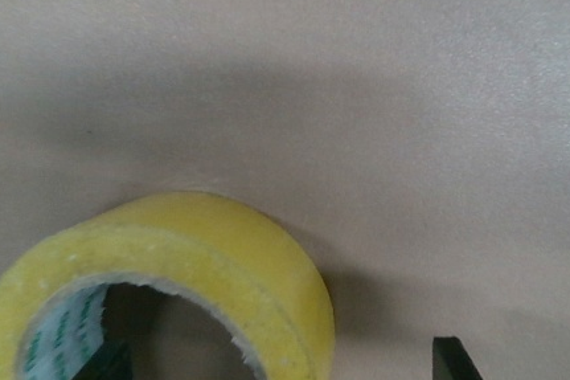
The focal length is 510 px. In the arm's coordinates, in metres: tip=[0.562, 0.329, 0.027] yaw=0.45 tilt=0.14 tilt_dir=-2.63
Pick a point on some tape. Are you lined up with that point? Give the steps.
Tape: pixel (200, 246)
Where the gripper would land: (282, 348)
Error right in the image ~ -0.016 m
Error up in the image ~ 0.041 m
Image right, in the arm's axes = (cos(yaw), sin(yaw)) = (cos(0.45), sin(0.45)) = (0.900, 0.435)
Image up, in the arm's axes = (-sin(yaw), cos(yaw)) = (-0.435, 0.900)
Move = error right * image right + error up * image up = -0.016 * (0.900, 0.435) + 0.041 * (-0.435, 0.900) = (-0.032, 0.030) m
Goal = tip + move = (0.562, 0.329) + (-0.032, 0.030) = (0.530, 0.359) m
Distance to move = sqrt((-0.032)**2 + 0.030**2) = 0.044 m
Lined up (within 0.02 m)? 0.044 >= 0.02, so no
